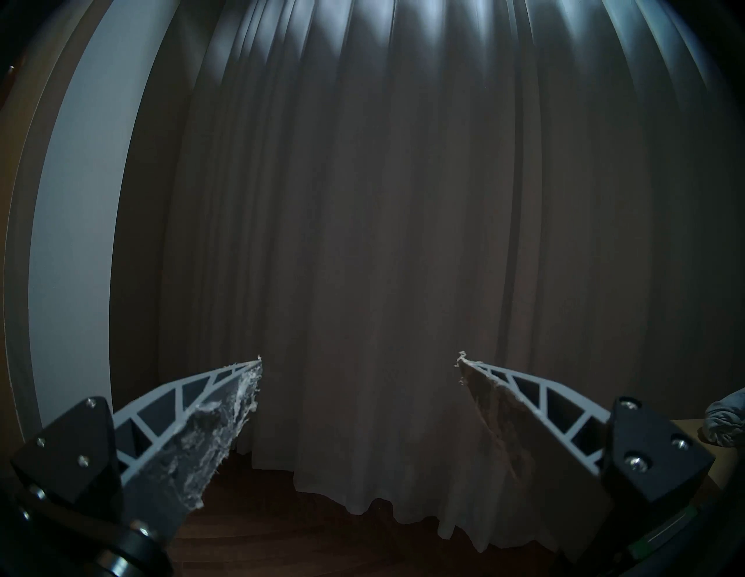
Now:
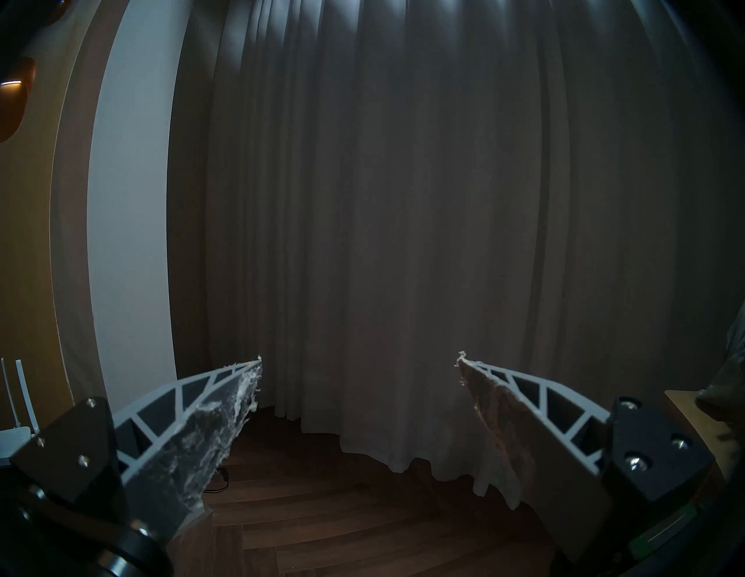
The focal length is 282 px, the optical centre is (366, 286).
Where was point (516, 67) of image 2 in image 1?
[493, 97]
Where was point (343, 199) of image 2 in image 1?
[313, 217]
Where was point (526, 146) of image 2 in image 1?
[499, 174]
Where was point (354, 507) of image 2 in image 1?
[306, 551]
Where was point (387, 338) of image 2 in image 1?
[350, 366]
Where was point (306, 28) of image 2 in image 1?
[290, 47]
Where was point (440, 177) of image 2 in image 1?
[412, 201]
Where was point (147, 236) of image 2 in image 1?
[93, 232]
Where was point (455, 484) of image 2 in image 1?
[419, 527]
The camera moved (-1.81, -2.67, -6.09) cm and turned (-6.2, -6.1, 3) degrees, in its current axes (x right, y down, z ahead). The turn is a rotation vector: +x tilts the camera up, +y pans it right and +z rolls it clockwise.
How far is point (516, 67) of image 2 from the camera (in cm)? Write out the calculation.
In image 1: (493, 97)
Lens distortion: too large to triangulate
Estimated depth ≈ 85.5 cm
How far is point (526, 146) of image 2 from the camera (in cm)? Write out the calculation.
In image 1: (499, 174)
Lens distortion: too large to triangulate
Estimated depth ≈ 87.0 cm
